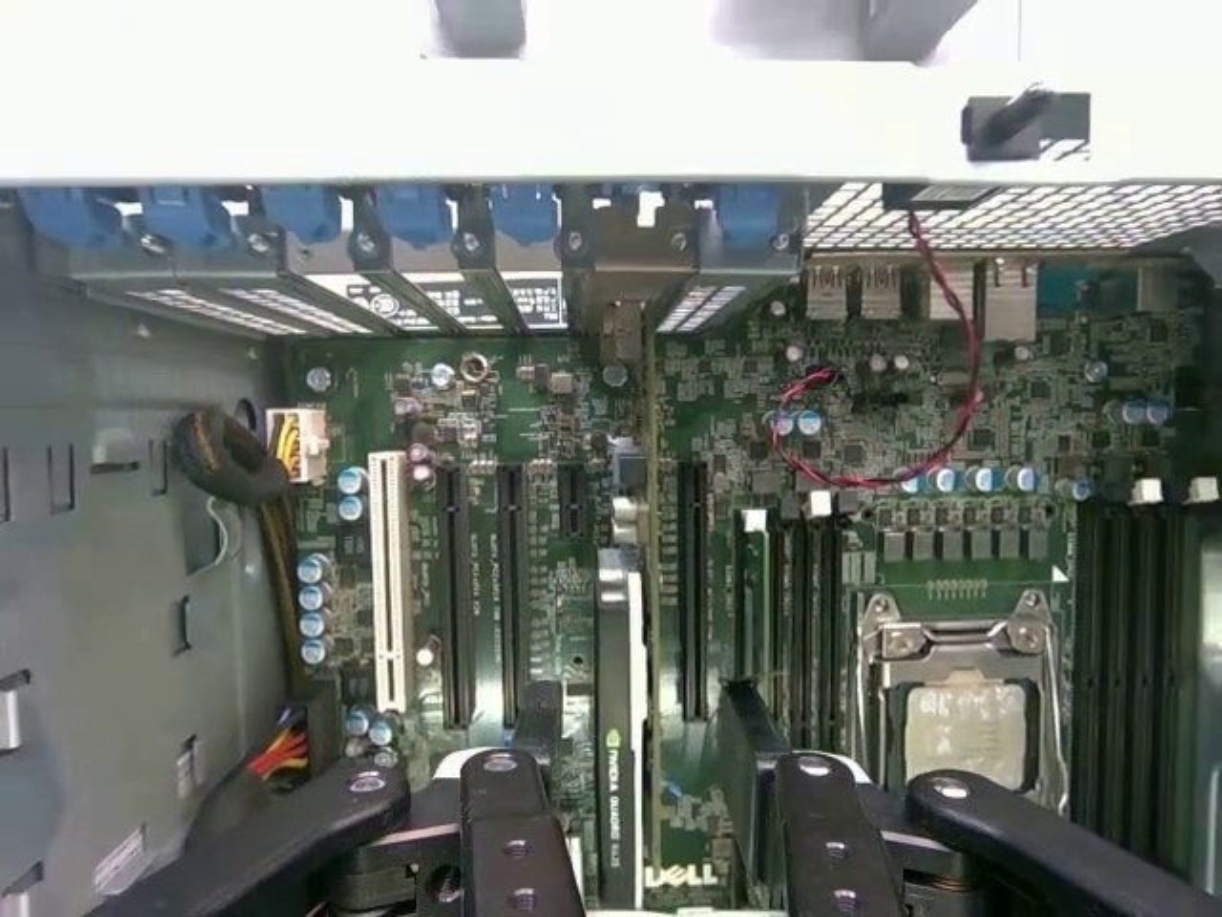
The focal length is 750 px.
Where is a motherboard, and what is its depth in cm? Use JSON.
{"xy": [537, 514], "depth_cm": 25.9}
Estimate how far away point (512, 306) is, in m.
0.20
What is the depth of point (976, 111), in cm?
10.9
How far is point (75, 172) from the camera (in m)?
0.10
